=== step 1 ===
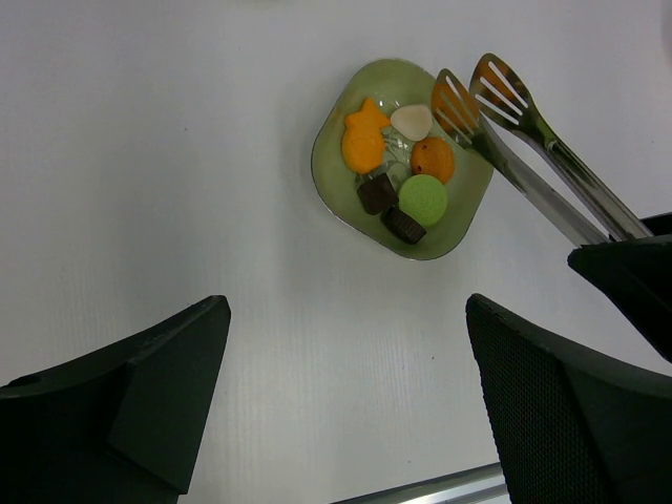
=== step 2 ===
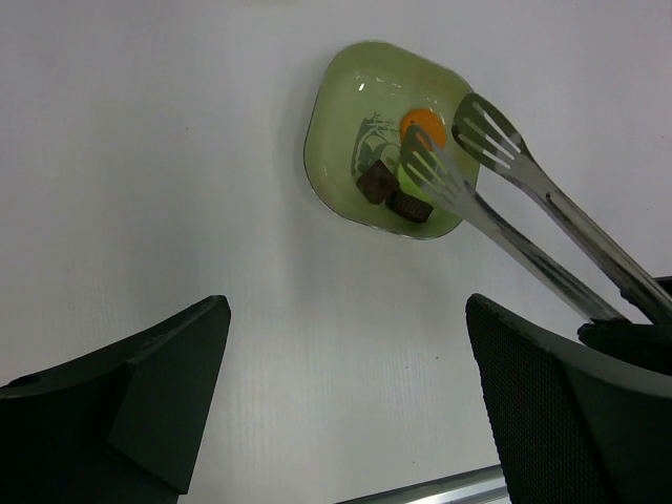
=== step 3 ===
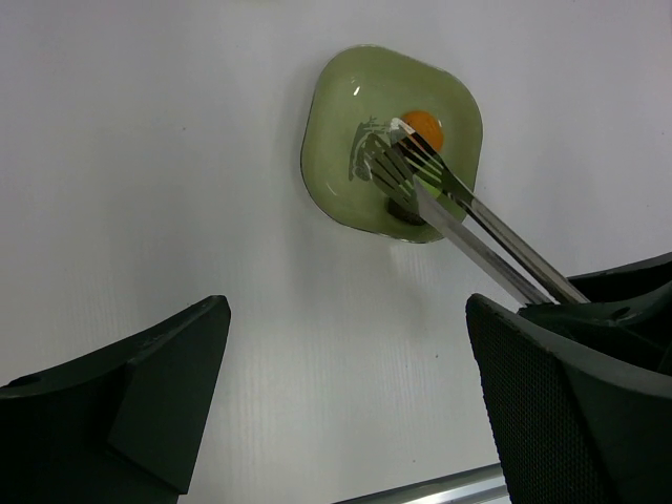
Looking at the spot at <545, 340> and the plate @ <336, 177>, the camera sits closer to the spot at <545, 340>.
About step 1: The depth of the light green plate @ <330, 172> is 0.33 m.
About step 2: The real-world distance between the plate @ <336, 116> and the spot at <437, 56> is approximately 0.12 m.
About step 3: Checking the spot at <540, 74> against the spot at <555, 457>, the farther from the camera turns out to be the spot at <540, 74>.
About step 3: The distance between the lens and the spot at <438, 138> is 0.35 m.
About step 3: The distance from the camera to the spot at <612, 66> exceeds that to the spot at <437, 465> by 0.07 m.
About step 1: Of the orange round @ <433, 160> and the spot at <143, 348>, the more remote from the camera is the orange round @ <433, 160>.
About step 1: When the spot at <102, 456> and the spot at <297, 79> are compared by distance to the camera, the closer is the spot at <102, 456>.
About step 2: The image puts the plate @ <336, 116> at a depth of 0.32 m.
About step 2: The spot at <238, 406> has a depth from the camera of 0.30 m.
